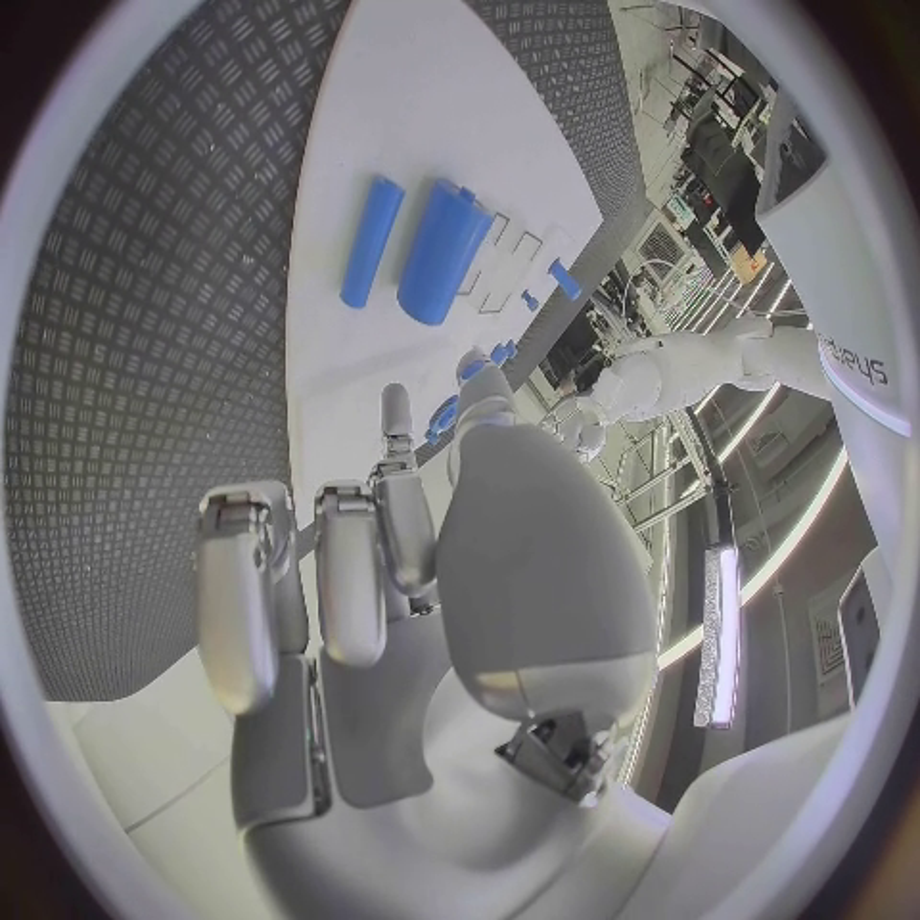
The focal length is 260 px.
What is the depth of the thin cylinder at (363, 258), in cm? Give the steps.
Real size ≈ 5.1 cm
Edge pixels: (348, 306), (390, 181)
Apparent size = √((390 - 348)² + (306 - 181)²) = 132 px
Distance = focal length × real size / apparent size = 260 × 5.1 / 132 = 10.0 cm
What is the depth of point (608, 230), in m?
0.332
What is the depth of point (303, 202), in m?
0.072
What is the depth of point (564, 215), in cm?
20.9
